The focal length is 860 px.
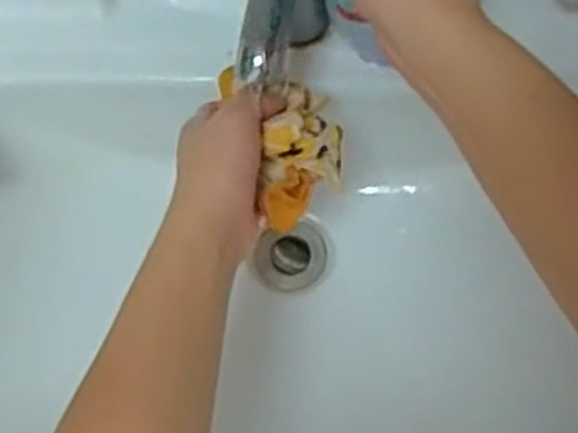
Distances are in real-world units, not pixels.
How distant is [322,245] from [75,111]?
238 millimetres

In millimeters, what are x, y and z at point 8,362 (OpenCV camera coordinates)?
(-214, 112, 657)

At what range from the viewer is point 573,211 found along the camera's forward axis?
34.5cm

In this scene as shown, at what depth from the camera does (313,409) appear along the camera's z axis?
0.715 metres

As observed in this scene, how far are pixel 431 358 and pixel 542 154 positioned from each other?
406 mm

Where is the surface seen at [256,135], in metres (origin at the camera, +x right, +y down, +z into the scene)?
(-0.019, -0.046, 0.495)

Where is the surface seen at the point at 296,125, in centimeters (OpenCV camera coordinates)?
(0.4, -5.3, 51.0)

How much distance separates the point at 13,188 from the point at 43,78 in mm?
92

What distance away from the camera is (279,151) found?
1.687ft

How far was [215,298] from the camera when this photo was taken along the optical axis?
17.95 inches

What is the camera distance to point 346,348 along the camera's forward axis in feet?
2.390

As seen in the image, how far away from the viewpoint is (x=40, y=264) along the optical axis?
0.696 metres

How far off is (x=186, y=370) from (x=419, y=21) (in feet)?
0.648

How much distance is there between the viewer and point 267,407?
2.323 ft

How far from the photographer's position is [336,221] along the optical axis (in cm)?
74.3

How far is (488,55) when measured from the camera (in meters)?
0.352

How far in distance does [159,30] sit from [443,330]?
1.107ft

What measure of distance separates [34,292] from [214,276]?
281 millimetres
